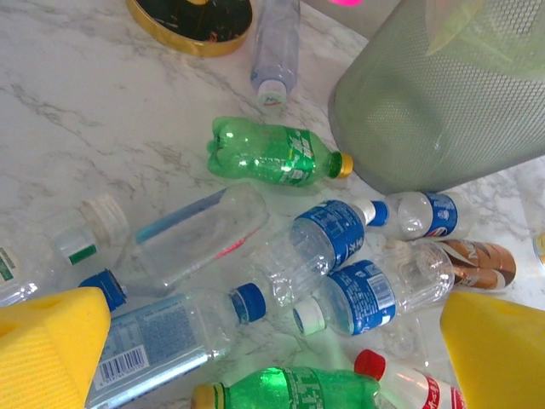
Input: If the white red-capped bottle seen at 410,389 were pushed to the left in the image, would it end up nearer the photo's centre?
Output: yes
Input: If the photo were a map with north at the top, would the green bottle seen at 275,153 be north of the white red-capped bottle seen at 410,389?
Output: yes
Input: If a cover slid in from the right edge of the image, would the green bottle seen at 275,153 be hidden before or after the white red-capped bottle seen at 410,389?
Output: after
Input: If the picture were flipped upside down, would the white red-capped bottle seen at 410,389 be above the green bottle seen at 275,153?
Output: yes
